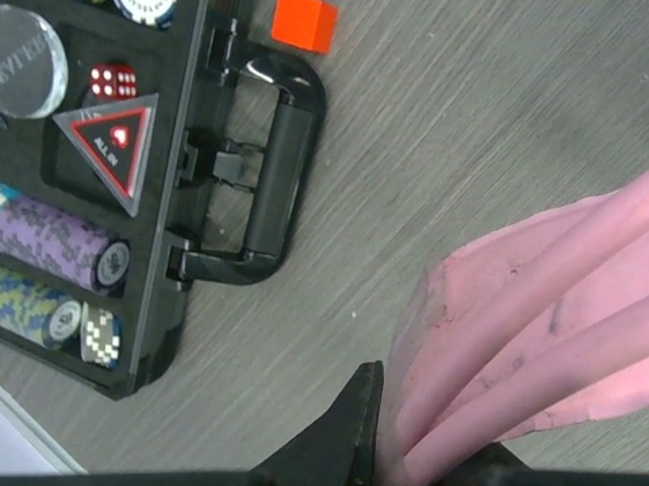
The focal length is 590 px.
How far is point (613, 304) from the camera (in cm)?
8.4
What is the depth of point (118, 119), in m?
0.32
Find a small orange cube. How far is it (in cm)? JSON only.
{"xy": [300, 23], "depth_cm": 30.8}
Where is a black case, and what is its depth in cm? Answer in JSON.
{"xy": [189, 58], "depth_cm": 29.9}
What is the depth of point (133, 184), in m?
0.33
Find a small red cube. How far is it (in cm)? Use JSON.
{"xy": [110, 77], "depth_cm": 31.1}
